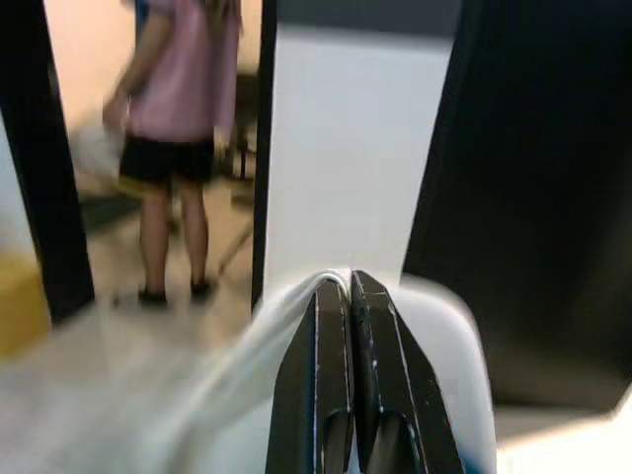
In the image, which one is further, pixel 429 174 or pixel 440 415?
pixel 429 174

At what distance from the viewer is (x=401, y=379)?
0.068 metres

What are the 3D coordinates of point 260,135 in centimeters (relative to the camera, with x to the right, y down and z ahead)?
(-12.8, -22.4, 89.6)

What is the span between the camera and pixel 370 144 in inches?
33.45

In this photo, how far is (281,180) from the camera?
2.996 feet

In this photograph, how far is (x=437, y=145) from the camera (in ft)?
2.811

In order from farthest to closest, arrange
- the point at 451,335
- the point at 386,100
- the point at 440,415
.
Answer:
the point at 386,100
the point at 451,335
the point at 440,415

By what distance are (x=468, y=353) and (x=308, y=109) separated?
620 mm

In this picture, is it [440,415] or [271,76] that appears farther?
[271,76]

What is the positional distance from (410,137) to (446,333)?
0.522 m

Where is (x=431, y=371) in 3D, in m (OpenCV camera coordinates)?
(0.020, 0.024, 0.071)

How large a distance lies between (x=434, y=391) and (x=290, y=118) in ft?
2.787

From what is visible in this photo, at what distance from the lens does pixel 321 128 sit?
86.1 centimetres

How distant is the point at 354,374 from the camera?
7.6cm

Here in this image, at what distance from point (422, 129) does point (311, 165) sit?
24.8 cm

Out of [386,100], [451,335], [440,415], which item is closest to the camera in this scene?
[440,415]

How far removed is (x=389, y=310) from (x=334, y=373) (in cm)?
2.1

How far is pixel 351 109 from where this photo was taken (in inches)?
32.90

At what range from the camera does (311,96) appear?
843 millimetres

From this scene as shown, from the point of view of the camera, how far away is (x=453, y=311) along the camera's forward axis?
0.424m

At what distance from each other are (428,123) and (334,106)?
0.652 feet

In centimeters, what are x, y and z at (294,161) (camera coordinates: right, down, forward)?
(-5.1, -16.5, 89.4)
